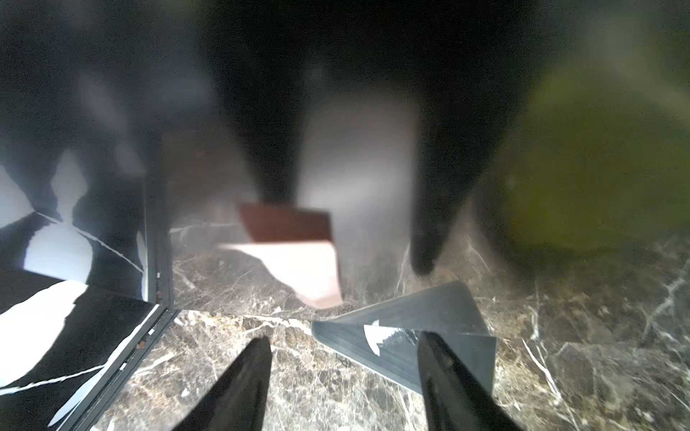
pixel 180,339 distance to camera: 31.2 cm
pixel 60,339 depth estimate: 23.9 cm
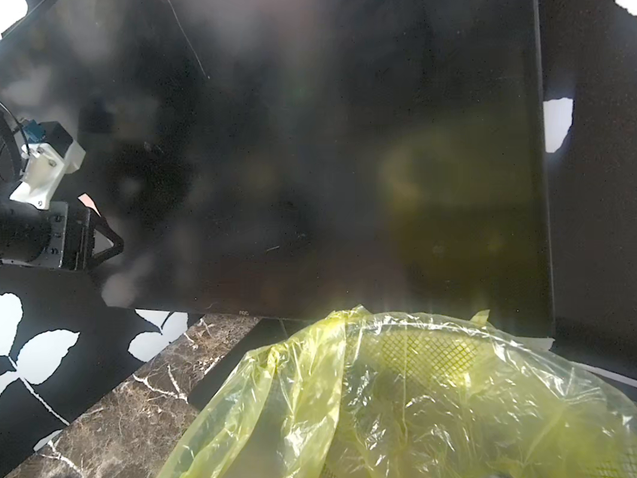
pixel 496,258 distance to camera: 29.3 cm
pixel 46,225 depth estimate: 36.9 cm
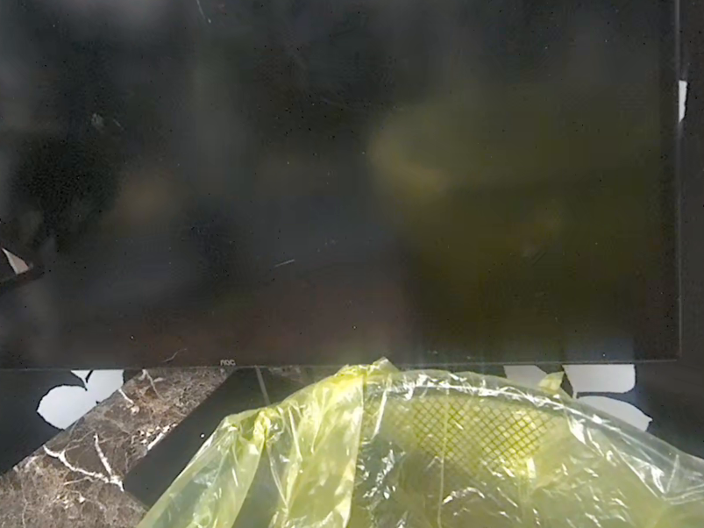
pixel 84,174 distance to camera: 40.7 cm
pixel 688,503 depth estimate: 22.9 cm
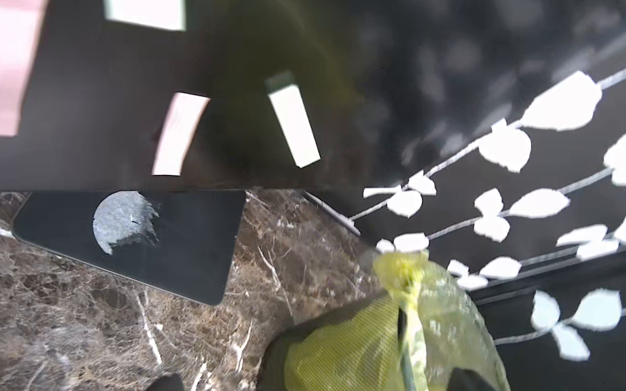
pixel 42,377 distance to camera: 29.9 cm
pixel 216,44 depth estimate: 18.9 cm
